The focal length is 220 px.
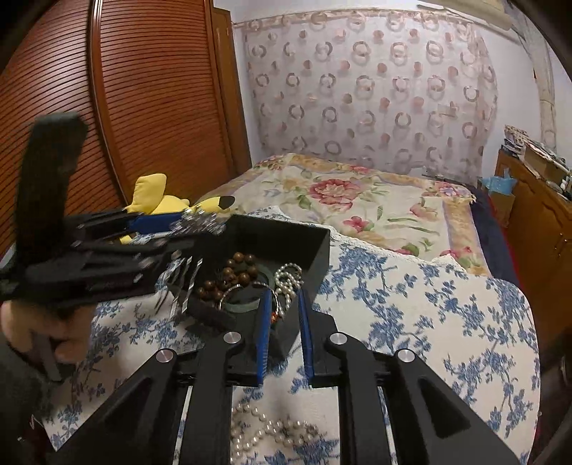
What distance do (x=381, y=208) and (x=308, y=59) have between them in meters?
1.565

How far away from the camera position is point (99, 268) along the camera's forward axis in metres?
0.084

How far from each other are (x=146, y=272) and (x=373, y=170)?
52.59 inches

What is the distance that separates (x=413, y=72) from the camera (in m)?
1.141

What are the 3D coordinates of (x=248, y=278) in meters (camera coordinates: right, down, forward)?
(-0.040, 0.042, 0.244)

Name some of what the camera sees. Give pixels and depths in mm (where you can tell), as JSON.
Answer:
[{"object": "floral quilt", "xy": [358, 200], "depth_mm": 953}, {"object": "small box", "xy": [286, 233], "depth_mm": 252}, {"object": "dull green bangle", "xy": [244, 307]}, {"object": "wooden slatted wardrobe", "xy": [143, 89], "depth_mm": 631}]

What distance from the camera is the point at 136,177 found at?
75.2 cm

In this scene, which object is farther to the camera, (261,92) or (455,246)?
(261,92)

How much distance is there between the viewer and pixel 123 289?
3.67 inches

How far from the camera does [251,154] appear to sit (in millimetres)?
2219

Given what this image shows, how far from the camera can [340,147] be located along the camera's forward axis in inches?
73.20

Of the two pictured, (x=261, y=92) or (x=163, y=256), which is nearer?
(x=163, y=256)

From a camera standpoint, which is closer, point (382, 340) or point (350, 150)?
point (382, 340)

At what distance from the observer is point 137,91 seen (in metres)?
0.606

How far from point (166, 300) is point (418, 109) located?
201.4cm

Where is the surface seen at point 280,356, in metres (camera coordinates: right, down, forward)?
(-0.003, 0.099, 0.172)

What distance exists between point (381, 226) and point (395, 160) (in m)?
1.285

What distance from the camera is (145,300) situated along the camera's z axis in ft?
0.816
